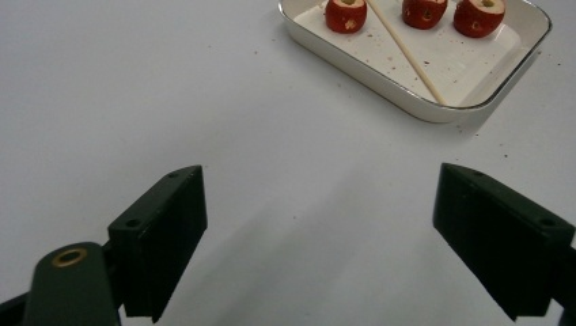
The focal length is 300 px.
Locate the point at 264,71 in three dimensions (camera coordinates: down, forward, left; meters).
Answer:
(-0.059, 0.189, 0.015)

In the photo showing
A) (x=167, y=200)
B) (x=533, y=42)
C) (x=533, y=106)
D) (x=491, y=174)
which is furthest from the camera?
(x=533, y=42)

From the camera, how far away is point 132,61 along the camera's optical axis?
0.190 m

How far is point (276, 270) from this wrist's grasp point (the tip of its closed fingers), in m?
0.041

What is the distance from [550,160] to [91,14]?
1.030 ft

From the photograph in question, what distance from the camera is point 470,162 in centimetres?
15.6

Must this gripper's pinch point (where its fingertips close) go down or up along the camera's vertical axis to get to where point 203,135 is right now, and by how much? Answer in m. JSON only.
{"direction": "up", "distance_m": 0.023}

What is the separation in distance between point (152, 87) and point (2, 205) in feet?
0.303

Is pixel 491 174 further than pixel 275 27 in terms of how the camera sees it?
No

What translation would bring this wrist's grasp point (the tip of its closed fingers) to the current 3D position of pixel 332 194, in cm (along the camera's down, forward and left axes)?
(0.8, 2.9, -1.2)

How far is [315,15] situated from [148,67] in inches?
4.94

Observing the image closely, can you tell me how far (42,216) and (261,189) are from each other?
0.099 m

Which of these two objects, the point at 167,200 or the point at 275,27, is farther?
the point at 275,27

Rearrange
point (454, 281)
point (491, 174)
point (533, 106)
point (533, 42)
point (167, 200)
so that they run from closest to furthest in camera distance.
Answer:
point (167, 200) → point (454, 281) → point (491, 174) → point (533, 106) → point (533, 42)

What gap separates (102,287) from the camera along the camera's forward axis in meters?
0.051

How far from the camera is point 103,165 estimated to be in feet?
0.482

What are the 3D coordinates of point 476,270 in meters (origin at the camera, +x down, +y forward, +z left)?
(0.029, 0.080, -0.051)

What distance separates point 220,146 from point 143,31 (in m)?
0.119

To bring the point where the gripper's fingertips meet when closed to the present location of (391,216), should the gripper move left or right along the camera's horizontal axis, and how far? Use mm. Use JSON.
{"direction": "right", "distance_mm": 39}

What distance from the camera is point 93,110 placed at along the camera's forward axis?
0.545ft

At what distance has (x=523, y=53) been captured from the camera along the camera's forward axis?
0.201 metres

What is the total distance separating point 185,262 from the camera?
8.4 centimetres

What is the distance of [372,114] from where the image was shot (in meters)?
0.172

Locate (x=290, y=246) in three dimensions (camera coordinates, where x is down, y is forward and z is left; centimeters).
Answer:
(3.6, 12.8, -0.1)

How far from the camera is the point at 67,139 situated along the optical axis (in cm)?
15.5

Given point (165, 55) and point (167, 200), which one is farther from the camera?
point (165, 55)
